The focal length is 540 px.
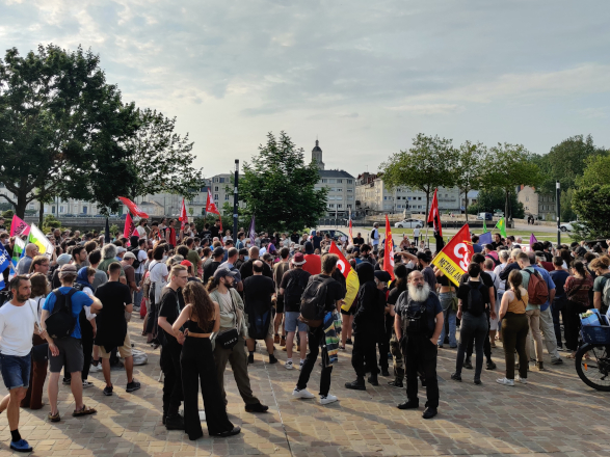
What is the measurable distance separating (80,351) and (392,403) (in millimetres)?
4226

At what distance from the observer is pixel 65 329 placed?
253 inches

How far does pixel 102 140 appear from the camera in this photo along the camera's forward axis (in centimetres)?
3219

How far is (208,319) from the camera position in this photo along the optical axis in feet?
19.2

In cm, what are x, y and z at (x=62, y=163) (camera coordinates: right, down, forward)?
(-1463, -392, 3242)

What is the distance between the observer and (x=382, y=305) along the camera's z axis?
815cm

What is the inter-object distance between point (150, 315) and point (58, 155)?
82.5 ft

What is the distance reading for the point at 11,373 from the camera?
18.9 ft

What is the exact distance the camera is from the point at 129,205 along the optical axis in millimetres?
24062

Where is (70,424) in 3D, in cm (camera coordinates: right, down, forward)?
(-285, 237, 651)

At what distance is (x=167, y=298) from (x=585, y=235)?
90.1 ft

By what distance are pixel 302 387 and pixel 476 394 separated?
263 centimetres

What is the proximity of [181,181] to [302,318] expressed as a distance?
30885 mm

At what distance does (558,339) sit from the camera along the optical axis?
37.5ft

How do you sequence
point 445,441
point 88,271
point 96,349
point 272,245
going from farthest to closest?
point 272,245 → point 96,349 → point 88,271 → point 445,441

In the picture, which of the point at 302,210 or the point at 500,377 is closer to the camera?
the point at 500,377

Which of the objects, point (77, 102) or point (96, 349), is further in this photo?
point (77, 102)

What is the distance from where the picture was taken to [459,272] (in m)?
9.27

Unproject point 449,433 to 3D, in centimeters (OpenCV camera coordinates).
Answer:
(172, 245, 650)

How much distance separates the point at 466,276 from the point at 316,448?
4220 mm

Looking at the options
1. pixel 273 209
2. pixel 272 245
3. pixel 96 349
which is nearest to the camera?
pixel 96 349

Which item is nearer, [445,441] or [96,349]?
[445,441]

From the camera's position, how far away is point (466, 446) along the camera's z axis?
6.16 m
